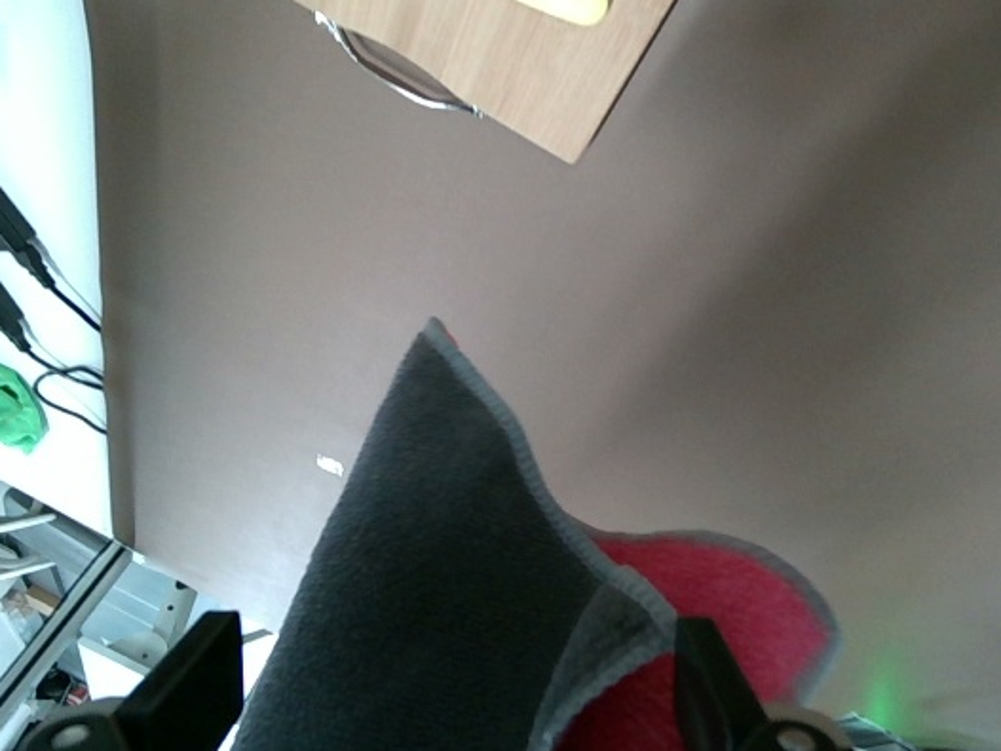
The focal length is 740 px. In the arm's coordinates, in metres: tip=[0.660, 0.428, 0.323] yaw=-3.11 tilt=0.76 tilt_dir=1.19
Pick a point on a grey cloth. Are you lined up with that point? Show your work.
Grey cloth: pixel (460, 616)
Going straight down, the gripper lands at: (465, 630)
Gap right in the picture ≈ -0.002 m
Gap up in the picture ≈ -0.001 m
Picture right, in the arm's axes = (cos(yaw), sin(yaw)) = (cos(-3.11), sin(-3.11)) = (-1.000, -0.032)
Picture up, in the arm's axes = (-sin(yaw), cos(yaw)) = (0.032, -1.000)
Move = gap right * picture right + gap up * picture up = -0.002 * (-1.000, -0.032) + (-0.001) * (0.032, -1.000) = (0.002, 0.001) m
Goal = tip + move = (0.660, 0.428) + (0.002, 0.001) = (0.662, 0.429) m
Distance to move = sqrt(0.002^2 + 0.001^2) = 0.002 m
Lined up (within 0.02 m)? 0.002 < 0.02, so yes
